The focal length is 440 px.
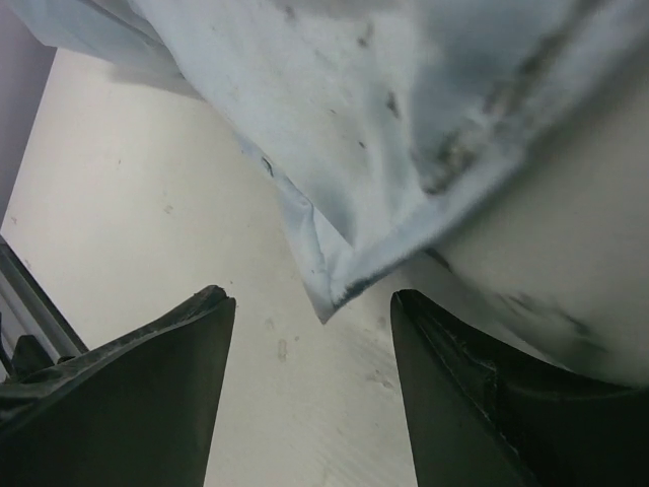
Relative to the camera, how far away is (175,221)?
312 mm

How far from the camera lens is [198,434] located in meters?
0.108

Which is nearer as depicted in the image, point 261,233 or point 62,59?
point 261,233

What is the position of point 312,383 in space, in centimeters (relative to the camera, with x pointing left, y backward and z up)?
(0.6, -22.7, -7.2)

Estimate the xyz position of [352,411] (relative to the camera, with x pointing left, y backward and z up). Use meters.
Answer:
(-0.013, -0.212, -0.081)

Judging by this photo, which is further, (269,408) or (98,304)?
(98,304)

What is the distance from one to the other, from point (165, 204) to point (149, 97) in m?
0.098

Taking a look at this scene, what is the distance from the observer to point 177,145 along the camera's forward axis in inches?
12.68

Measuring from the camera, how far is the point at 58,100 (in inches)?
18.13

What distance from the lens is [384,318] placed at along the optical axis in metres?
0.209

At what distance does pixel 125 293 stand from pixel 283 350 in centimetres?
16.5

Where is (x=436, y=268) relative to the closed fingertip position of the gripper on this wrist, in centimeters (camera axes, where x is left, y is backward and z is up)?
(-5.5, -4.7, 0.7)

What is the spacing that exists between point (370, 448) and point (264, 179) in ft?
0.521

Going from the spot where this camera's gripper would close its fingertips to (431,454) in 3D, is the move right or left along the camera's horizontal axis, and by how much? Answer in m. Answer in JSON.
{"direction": "right", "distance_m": 0.029}

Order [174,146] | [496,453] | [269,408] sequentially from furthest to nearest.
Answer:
1. [174,146]
2. [269,408]
3. [496,453]

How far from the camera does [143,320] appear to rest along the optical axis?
12.56 inches

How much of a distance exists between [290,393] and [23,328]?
33.8 centimetres

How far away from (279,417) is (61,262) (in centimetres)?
29.0

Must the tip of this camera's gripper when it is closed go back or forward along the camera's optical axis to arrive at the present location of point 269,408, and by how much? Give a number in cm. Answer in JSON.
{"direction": "forward", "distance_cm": 9.2}

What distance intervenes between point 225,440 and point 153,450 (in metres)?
0.197

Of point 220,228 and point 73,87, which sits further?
point 73,87

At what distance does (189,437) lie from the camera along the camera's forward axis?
100mm

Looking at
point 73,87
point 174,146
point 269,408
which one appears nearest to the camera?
point 269,408

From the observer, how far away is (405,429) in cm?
19.6

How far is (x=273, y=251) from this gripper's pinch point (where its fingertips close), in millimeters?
109

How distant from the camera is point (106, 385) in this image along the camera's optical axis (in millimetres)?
69

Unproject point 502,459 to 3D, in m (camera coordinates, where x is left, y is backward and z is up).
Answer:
(-0.025, -0.062, -0.030)
